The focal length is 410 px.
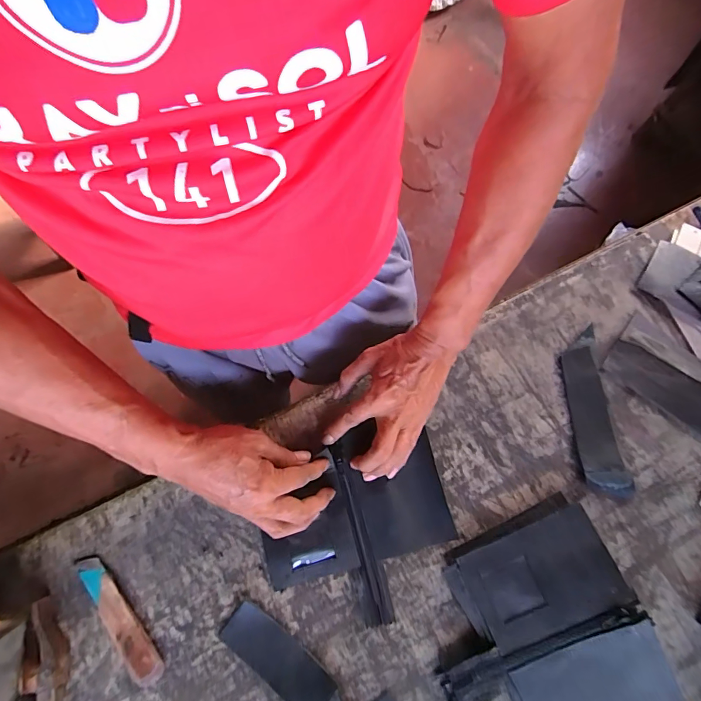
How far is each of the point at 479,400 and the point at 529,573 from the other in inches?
6.77

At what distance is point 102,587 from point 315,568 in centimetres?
20.8

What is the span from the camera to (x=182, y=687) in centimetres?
39.2

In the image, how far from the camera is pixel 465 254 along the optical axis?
1.171 ft

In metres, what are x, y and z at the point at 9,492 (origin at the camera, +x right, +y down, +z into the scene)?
(-0.990, 0.412, 1.201)

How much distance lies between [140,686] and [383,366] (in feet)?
1.25

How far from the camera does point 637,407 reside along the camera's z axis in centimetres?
45.3

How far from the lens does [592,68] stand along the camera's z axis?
0.26 m

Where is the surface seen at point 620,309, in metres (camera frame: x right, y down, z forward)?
(0.313, -0.047, 0.480)

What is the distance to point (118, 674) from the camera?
394 millimetres

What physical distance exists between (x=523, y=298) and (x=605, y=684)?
384mm

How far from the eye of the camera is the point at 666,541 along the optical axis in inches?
16.51

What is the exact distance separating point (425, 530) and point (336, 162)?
35.1 centimetres

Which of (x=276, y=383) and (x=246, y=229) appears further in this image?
(x=276, y=383)

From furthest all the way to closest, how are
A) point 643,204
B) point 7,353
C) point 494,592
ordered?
1. point 643,204
2. point 494,592
3. point 7,353

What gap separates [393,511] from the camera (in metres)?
0.43

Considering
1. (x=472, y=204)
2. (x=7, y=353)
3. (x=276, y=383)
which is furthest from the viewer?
(x=276, y=383)

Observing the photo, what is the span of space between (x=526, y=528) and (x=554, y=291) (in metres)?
0.26

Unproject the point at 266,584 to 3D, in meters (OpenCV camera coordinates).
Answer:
(-0.084, 0.233, 0.412)

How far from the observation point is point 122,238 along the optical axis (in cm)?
23.5

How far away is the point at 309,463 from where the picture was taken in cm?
40.2

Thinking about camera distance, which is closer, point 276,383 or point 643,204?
point 276,383

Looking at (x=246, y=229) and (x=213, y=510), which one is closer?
(x=246, y=229)
